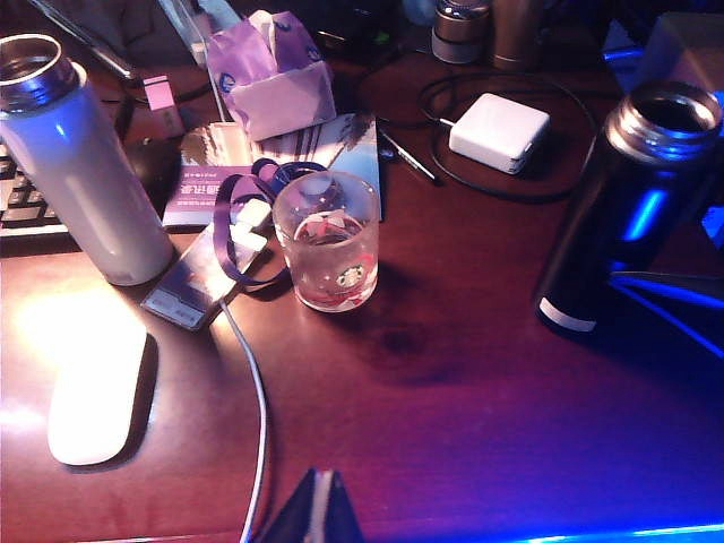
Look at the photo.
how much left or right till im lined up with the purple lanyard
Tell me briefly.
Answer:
Just about 93 millimeters left.
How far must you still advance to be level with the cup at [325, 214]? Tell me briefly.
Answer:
294 millimeters forward.
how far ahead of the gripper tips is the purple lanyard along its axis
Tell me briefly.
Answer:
About 410 millimeters, forward only.
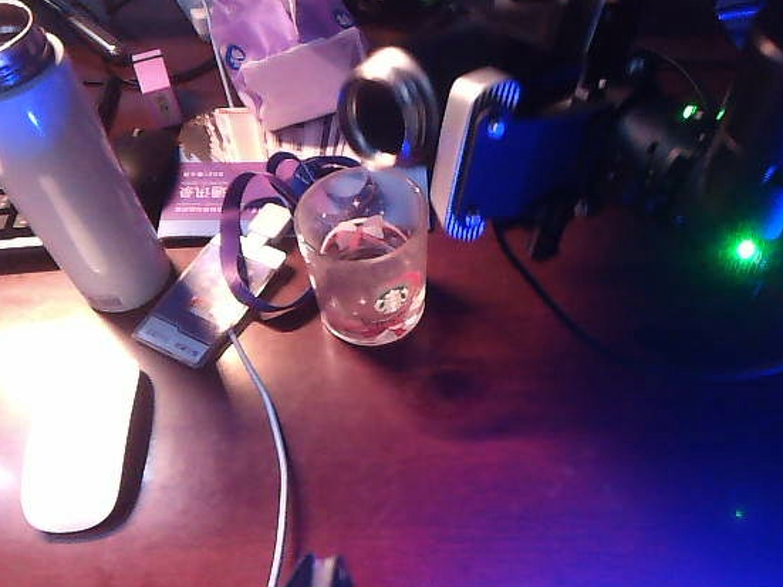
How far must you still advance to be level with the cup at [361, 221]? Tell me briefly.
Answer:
296 millimeters forward.
